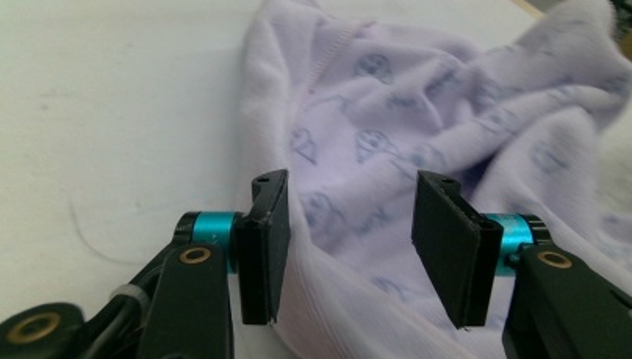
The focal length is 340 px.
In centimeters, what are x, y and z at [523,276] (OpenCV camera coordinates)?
(4.1, 1.9, 6.5)

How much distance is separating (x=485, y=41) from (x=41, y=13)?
0.349 metres

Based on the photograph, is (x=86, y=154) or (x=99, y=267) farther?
(x=86, y=154)

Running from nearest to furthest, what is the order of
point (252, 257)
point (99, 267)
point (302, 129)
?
point (252, 257)
point (99, 267)
point (302, 129)

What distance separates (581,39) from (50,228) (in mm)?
293

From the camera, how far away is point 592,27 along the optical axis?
0.205 metres

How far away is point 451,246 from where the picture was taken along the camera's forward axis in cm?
8.2

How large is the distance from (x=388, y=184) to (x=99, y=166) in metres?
0.129

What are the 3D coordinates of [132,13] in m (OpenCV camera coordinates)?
(-0.119, -0.108, 0.221)

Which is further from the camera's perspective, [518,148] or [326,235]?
[518,148]

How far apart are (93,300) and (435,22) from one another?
340 mm

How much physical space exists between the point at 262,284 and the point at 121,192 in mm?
100

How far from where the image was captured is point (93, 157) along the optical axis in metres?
0.150

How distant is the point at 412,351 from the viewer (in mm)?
93

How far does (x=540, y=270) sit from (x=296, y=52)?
180mm

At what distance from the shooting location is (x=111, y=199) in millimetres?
140

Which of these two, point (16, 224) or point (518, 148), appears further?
point (518, 148)

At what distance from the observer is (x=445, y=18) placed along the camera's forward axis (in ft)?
1.100

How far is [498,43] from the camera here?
0.329 metres

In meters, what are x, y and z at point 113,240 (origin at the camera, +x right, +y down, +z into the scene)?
(-0.078, 0.023, 0.130)

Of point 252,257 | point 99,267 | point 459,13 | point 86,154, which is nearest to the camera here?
point 252,257

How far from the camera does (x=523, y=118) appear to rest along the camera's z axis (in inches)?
7.07

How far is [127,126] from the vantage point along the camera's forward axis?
165 millimetres
